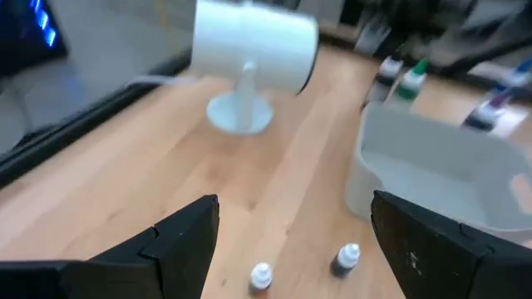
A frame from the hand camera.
<question>Which direction along each gripper axis, and how far, to get the fingertips on the small bottles at x=262, y=275? Reply in plain English.</question>
<answer>Your fingertips get to the small bottles at x=262, y=275 if you move the hand 0.6 in left, 4.9 in down and 3.3 in forward.</answer>
